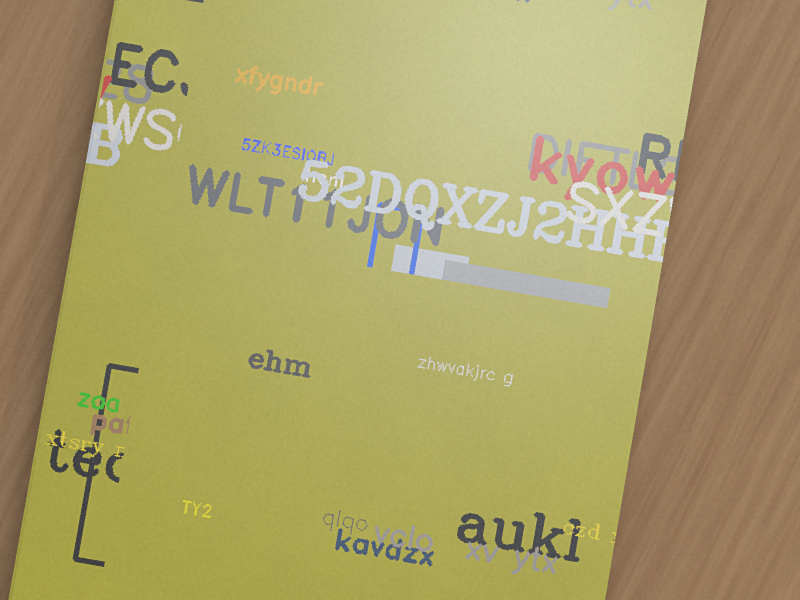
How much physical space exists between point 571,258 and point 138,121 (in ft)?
0.419

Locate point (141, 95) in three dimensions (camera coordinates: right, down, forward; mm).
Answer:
(-73, -58, 658)

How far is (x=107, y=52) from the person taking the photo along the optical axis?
2.163 feet

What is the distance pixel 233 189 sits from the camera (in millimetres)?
657

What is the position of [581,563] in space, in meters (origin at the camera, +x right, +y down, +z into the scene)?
(0.051, 0.074, 0.654)

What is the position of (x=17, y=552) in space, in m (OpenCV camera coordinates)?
(-0.107, 0.071, 0.655)

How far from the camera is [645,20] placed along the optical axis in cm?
65.9

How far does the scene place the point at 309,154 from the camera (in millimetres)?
657

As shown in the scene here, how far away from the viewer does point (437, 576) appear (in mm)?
654

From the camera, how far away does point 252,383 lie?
2.151 ft

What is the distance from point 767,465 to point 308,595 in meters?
0.138

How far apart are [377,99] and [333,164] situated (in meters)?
0.022

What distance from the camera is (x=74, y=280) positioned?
2.154 ft

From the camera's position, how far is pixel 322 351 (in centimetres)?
65.6

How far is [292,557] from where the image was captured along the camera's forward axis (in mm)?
654

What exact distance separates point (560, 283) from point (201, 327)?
0.333 ft

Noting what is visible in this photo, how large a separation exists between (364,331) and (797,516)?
5.40 inches
